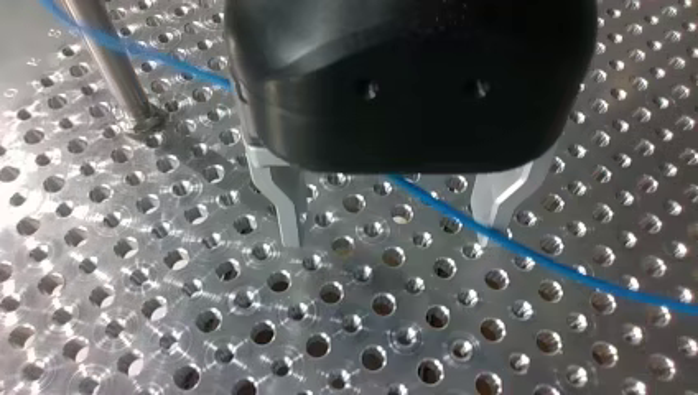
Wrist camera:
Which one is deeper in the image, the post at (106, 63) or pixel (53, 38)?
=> pixel (53, 38)
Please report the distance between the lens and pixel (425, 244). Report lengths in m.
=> ~0.201 meters
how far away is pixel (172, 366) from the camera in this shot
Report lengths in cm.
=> ~17.2 centimeters
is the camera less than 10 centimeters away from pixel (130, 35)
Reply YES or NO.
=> NO
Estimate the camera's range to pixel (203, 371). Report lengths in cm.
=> ~17.2 centimeters
